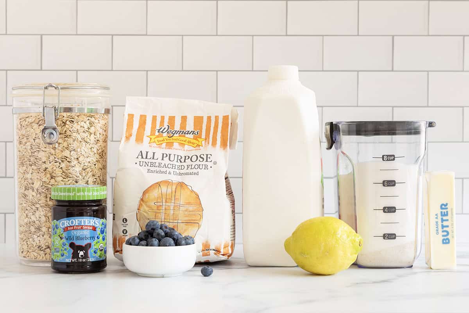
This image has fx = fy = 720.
camera to the container lid at pixel (375, 129) distance pls
Measure in millimeters. -> about 938 millimetres
How far does the stick of butter at pixel (440, 220) lie from the point of view of this shot in millimeters? -> about 926 millimetres
Depth of the flour bag at pixel (176, 172) from the viewer in millimeters? -> about 964 millimetres
how far the jam jar at pixel (79, 228) from the clear plastic container at pixel (54, 154)
Measure in millimeters. -> about 107 millimetres
Please tell me the depth of the lemon at pixel (323, 245) as seen from the camera. Measure in millimeters. -> about 879 millimetres
How far away from the viewer does the clear plastic container at pixel (54, 154) sit in millimeters? -> about 927 millimetres
Going by depth from the camera, is the jam jar at pixel (79, 228) the nearer one relative to pixel (132, 70)? (Y/N) -> Y
